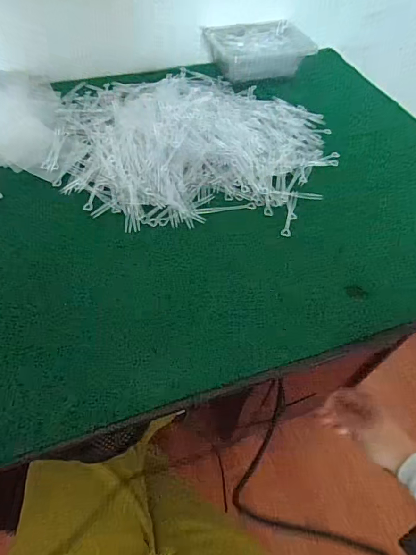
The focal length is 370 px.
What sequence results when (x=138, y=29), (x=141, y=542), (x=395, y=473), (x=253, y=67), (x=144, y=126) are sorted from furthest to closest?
(x=138, y=29) → (x=253, y=67) → (x=144, y=126) → (x=141, y=542) → (x=395, y=473)

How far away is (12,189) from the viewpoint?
0.476m

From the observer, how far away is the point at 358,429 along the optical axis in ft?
1.427

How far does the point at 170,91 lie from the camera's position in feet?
1.881

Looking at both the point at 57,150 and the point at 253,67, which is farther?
the point at 253,67

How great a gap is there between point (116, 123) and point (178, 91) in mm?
123

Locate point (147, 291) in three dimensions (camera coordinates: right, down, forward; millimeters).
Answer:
(-75, 18, 452)

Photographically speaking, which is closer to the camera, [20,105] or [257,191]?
[257,191]

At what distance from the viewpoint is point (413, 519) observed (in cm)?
37.2

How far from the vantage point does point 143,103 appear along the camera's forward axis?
21.56 inches

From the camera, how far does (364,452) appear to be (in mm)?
425

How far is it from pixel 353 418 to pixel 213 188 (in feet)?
1.116

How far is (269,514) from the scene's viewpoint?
0.451 m

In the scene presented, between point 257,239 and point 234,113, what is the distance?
22.7 centimetres

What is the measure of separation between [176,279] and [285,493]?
0.298 m

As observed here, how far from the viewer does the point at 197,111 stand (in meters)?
0.542

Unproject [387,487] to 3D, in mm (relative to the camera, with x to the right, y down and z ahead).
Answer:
(195, 228, 399)

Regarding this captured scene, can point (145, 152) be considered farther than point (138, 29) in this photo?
No

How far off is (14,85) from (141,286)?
40.9cm

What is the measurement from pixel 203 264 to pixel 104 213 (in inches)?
5.51

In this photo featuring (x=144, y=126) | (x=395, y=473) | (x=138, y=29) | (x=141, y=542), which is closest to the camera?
(x=395, y=473)

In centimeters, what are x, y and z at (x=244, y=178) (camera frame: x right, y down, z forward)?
(4.9, -13.5, 50.0)

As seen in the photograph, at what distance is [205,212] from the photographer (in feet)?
1.561
